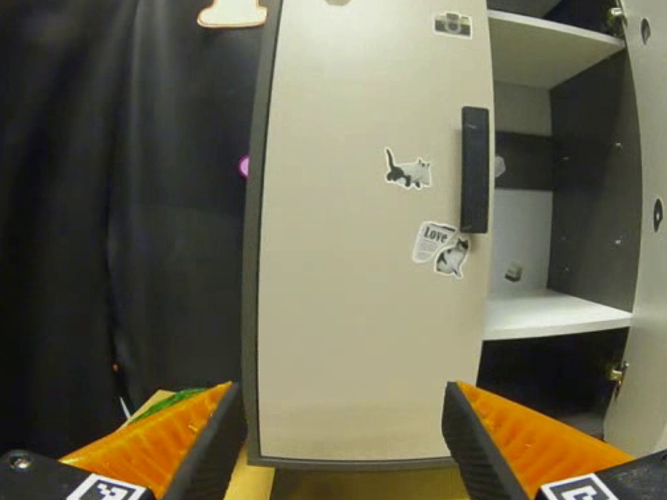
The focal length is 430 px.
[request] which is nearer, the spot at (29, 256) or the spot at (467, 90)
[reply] spot at (467, 90)
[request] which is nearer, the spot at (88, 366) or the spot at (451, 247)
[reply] spot at (451, 247)
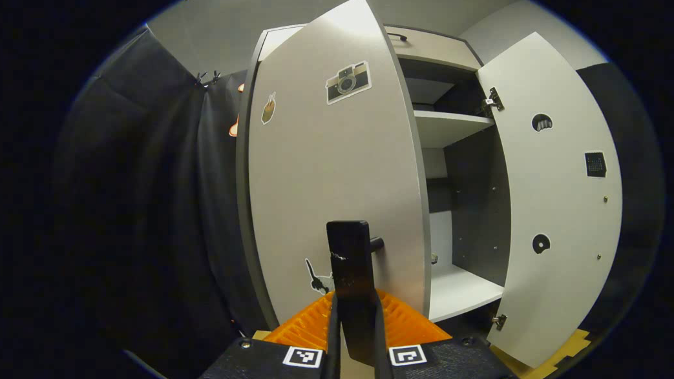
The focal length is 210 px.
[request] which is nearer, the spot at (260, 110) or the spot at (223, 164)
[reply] spot at (260, 110)
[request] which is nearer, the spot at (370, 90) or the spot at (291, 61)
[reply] spot at (370, 90)
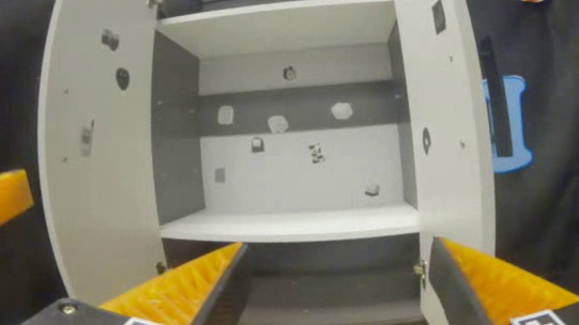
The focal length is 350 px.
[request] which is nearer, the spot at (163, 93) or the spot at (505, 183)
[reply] spot at (163, 93)
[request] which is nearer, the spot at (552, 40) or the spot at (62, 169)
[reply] spot at (62, 169)
